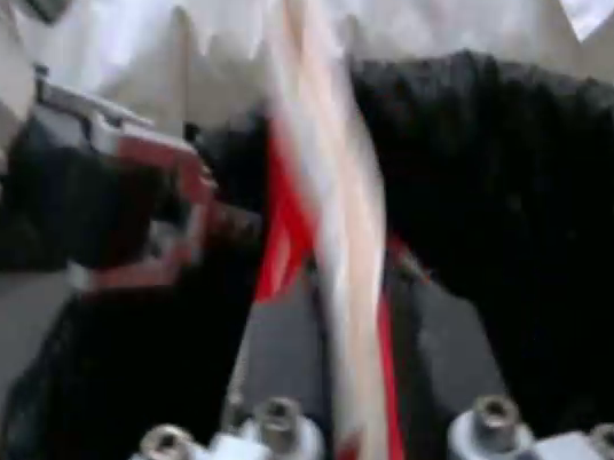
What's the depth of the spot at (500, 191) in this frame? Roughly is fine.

I'd estimate 25 cm.

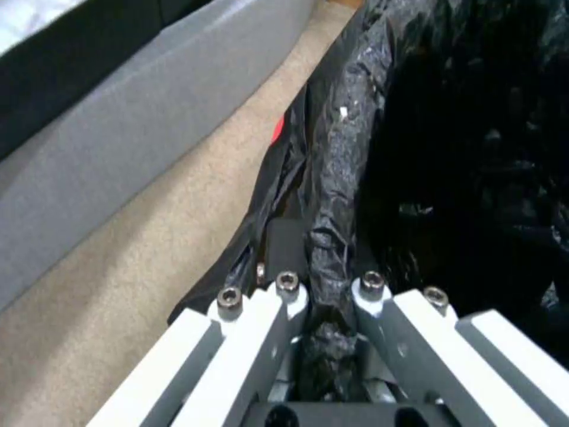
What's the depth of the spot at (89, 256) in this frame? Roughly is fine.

I'd estimate 48 cm.

